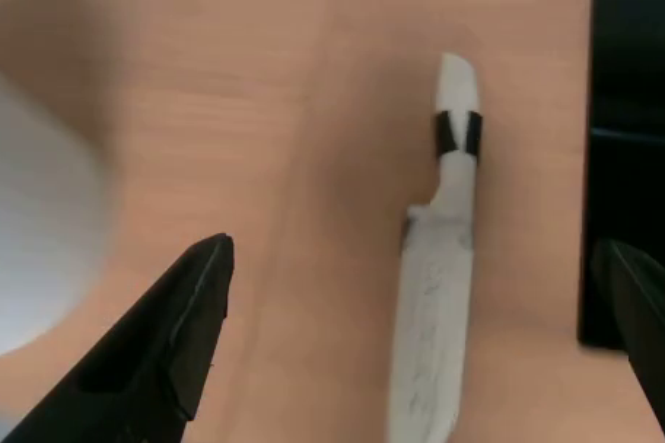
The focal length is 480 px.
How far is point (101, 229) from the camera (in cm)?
30.5
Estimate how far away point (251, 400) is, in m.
0.285
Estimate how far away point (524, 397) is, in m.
0.279
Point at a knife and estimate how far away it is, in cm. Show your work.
Location: (435, 312)
Edges: (402, 267), (471, 273)
Size in pixels = sqrt((471 - 402)^2 + (273 - 267)^2) = 69 px
Physical size ≈ 4.4 cm
Distance = focal length * physical size / size in pixels = 480 * 4.4 / 69 = 30.6 cm
